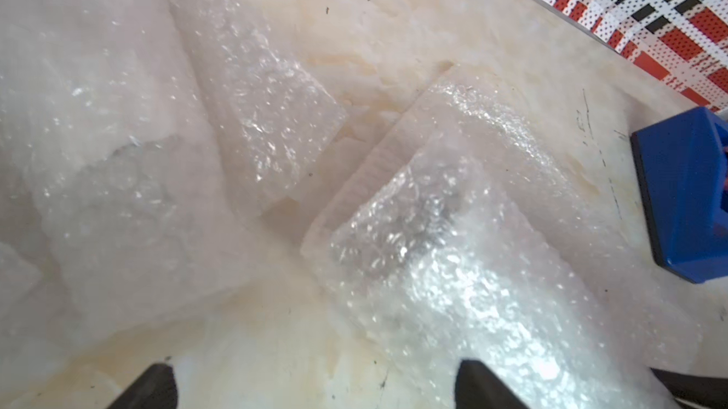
Operator: How far away from the viewer does the bubble wrap at (646, 298) sit? Tell me briefly.
Robot: The distance from the camera to the bubble wrap at (646, 298) is 32.9 cm.
Operator: need to line the fingers up with the bubble wrap at (646, 298), which way, left or right? Tell me briefly.
Robot: Relative to the gripper, the bubble wrap at (646, 298) is on the right.
